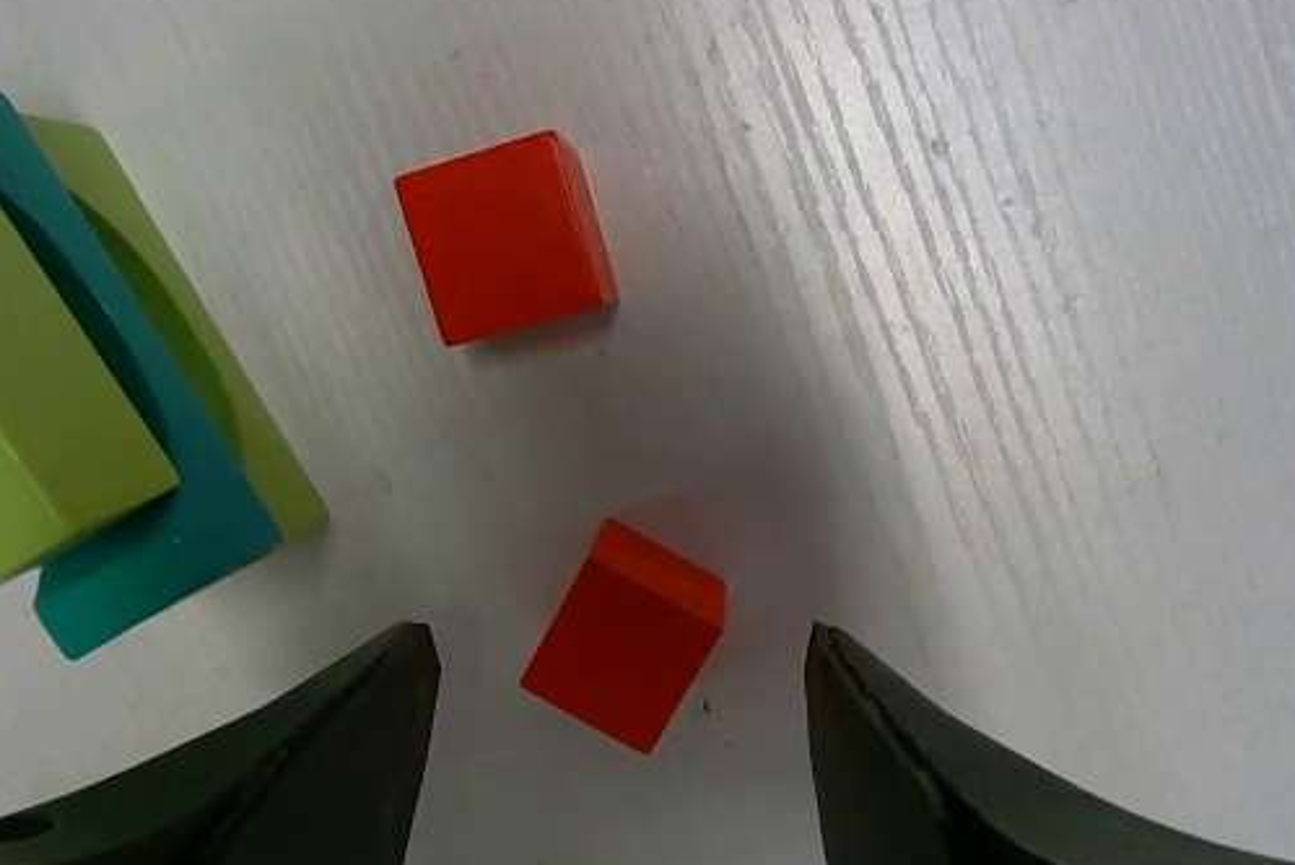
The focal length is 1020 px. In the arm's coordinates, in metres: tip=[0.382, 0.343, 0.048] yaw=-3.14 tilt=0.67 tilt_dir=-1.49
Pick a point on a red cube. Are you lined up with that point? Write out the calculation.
Red cube: pixel (624, 650)
Spot straight below the gripper: (625, 631)
Error right in the picture ≈ -0.001 m
Error up in the picture ≈ -0.004 m
Picture right, in the arm's axes = (cos(yaw), sin(yaw)) = (cos(-3.14), sin(-3.14)) = (-1.000, -0.002)
Picture up, in the arm's axes = (-sin(yaw), cos(yaw)) = (0.002, -1.000)
Move = error right * picture right + error up * picture up = -0.001 * (-1.000, -0.002) + (-0.004) * (0.002, -1.000) = (0.001, 0.004) m
Goal = tip + move = (0.382, 0.343) + (0.001, 0.004) = (0.383, 0.347) m
Length of the move = sqrt(0.001^2 + 0.004^2) = 0.004 m
Lined up (within 0.02 m)? 0.004 < 0.02, so yes
